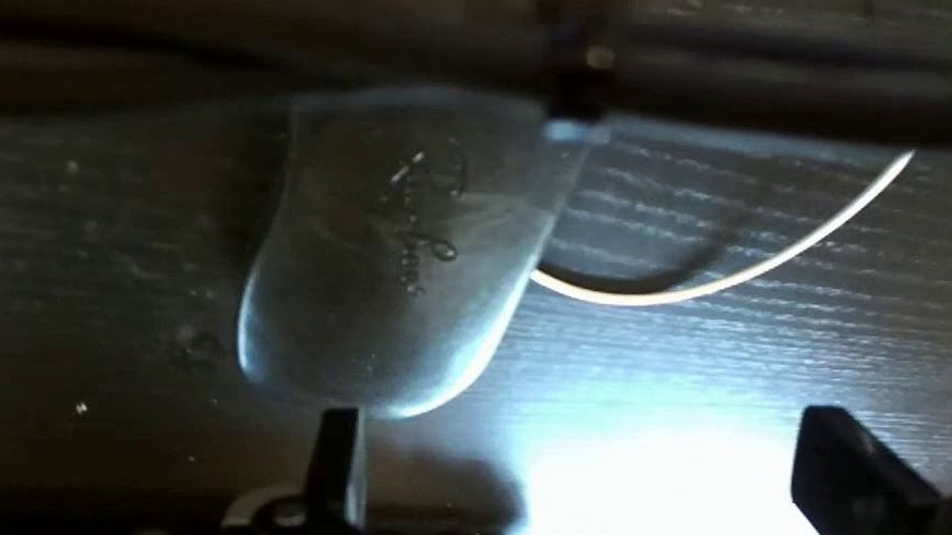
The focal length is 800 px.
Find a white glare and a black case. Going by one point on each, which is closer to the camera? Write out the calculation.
White glare: pixel (669, 510), depth ~ 36.7 cm
Black case: pixel (397, 260), depth ~ 21.3 cm
Comparison: 21.3 < 36.7
Closer: black case
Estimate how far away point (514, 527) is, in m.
0.36
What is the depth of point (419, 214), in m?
0.21
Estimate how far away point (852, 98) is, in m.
0.22
